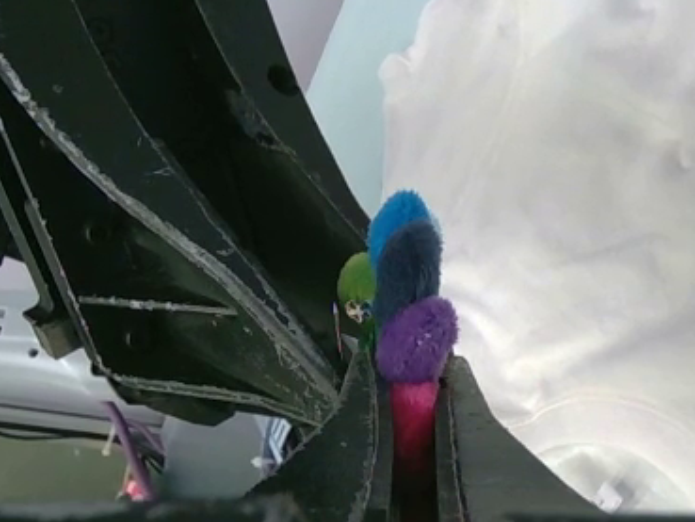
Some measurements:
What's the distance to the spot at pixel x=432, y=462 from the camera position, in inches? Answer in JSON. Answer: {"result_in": 3.5}
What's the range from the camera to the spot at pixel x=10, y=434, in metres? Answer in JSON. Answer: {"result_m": 0.781}
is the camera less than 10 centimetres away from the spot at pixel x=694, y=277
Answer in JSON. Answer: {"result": false}
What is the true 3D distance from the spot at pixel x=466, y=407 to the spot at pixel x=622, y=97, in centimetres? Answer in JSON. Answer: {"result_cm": 27.7}
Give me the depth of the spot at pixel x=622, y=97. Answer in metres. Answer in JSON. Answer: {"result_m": 0.342}
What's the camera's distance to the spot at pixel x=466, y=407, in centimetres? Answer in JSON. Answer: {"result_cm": 11.0}
